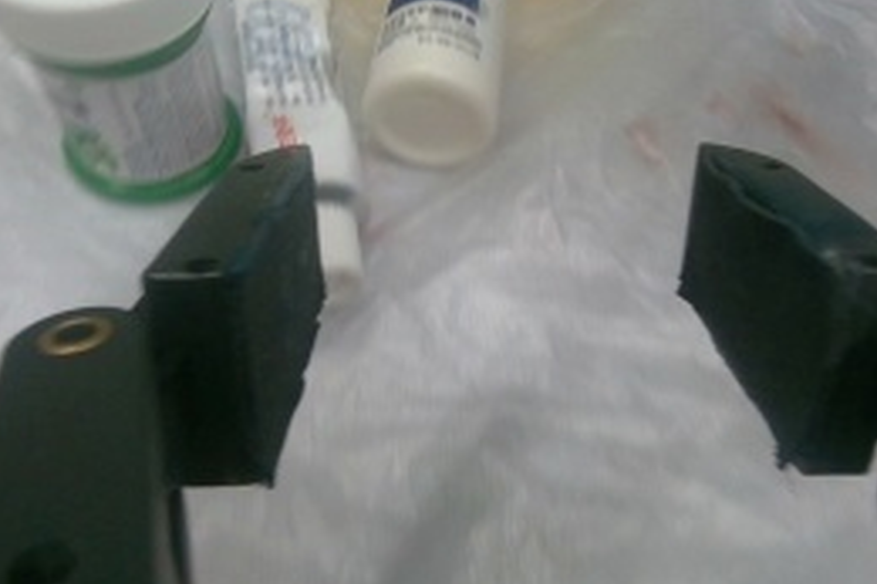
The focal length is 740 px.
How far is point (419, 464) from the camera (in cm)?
13.9
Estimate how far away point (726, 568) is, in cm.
13.5
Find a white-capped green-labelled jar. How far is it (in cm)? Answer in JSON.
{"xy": [106, 32], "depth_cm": 12.5}
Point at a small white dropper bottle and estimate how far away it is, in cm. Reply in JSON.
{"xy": [433, 48], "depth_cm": 16.2}
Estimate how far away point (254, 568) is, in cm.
12.6
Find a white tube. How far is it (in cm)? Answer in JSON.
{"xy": [288, 48], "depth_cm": 17.6}
